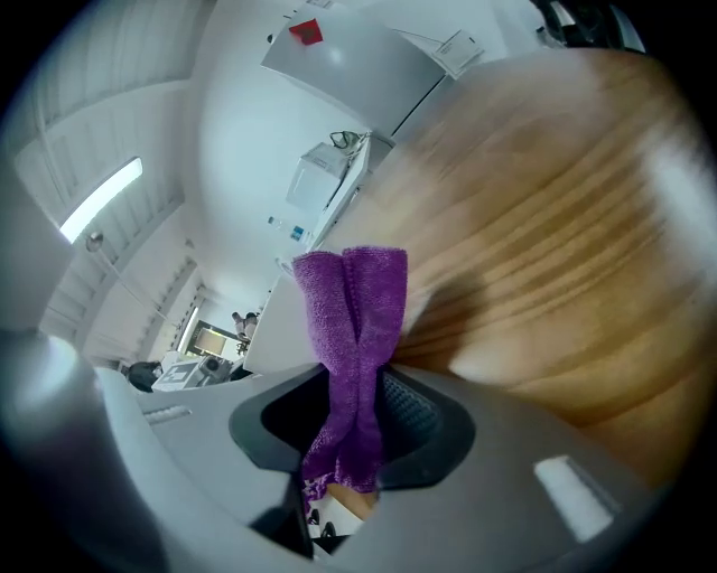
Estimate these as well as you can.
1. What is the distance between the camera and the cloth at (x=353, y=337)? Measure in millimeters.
90 millimeters
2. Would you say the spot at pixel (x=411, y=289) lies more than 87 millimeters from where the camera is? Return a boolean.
True
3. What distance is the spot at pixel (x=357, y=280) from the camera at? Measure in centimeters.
9.4 centimeters
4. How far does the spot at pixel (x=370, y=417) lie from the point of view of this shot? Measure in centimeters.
8.7 centimeters
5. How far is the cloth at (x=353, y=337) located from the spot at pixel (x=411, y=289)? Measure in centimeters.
6.8 centimeters
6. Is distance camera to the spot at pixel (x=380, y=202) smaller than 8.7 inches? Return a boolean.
False
